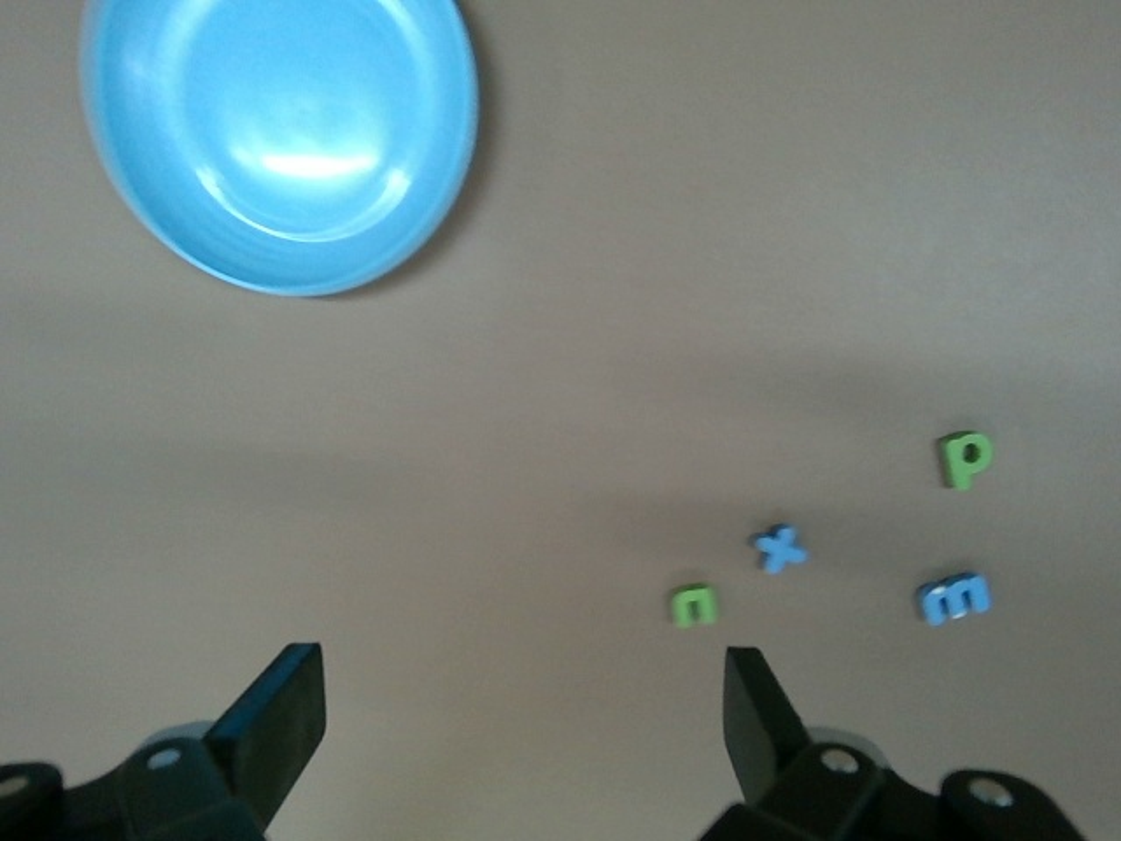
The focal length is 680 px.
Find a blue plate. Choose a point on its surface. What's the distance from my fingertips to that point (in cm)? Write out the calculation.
Where the fingertips would meet: at (523, 684), depth: about 16.4 cm
Blue plate: at (286, 139), depth: about 36.4 cm
Ahead = object depth - fingertip depth = 36.4 - 16.4 = 20.0 cm
Right of the fingertips: about -14.1 cm
Down from the fingertips: about -21.8 cm
Total distance = sqrt(ahead^2 + right^2 + down^2) = sqrt(20.0^2 + (-14.1)^2 + (-21.8)^2) = 32.8 cm
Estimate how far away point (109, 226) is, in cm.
38.1
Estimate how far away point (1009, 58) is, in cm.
35.0
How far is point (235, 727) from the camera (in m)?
0.116
